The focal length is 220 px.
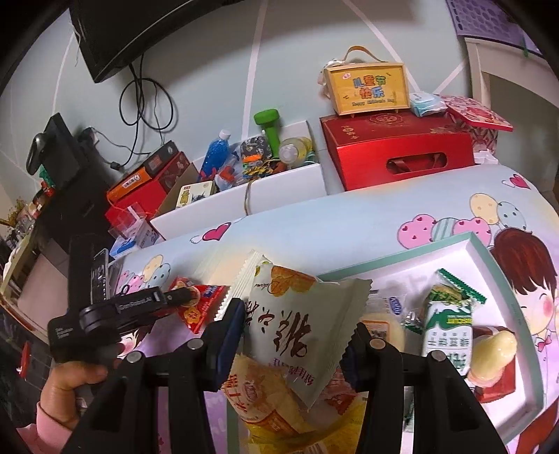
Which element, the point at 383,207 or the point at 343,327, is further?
the point at 383,207

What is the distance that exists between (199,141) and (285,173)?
0.431 meters

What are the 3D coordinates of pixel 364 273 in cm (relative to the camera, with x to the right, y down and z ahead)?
(8.6, 2.9, 21.4)

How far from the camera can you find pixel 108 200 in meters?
0.541

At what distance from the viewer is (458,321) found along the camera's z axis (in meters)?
0.113

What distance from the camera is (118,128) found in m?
0.521

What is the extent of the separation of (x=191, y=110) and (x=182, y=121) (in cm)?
4.8

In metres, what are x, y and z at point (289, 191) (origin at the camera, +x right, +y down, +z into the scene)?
(0.012, -0.100, 0.380)

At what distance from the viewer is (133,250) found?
1.656 ft

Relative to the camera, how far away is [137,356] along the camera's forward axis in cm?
6.3

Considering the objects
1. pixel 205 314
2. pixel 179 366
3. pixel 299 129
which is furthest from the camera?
pixel 299 129

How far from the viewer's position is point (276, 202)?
39.6cm

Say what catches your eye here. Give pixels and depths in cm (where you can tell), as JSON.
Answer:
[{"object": "yellow gift box", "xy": [367, 89], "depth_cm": 38.7}, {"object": "yellow packet", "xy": [266, 398], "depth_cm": 13.0}, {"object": "green-and-white biscuit pack", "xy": [449, 325], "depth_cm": 11.6}, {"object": "white snack packet", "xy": [307, 307], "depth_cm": 9.1}, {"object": "mint-rimmed tray", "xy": [517, 314]}]

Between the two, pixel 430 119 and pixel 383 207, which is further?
pixel 430 119

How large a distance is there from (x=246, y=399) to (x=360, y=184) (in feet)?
1.257

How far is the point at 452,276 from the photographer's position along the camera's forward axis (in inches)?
6.81

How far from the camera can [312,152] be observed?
0.487m

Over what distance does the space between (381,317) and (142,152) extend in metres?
0.857
